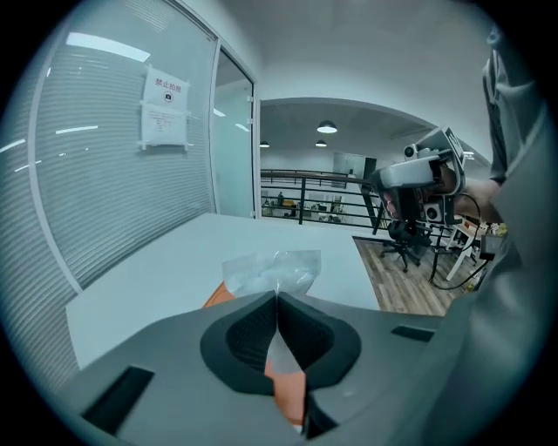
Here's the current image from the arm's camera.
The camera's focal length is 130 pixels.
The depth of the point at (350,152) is 202.9 inches.
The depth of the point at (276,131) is 187.3 inches.
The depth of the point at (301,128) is 178.9 inches.
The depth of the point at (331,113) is 140.3 inches.
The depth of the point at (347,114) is 136.0 inches.
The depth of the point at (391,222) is 59.3 inches.
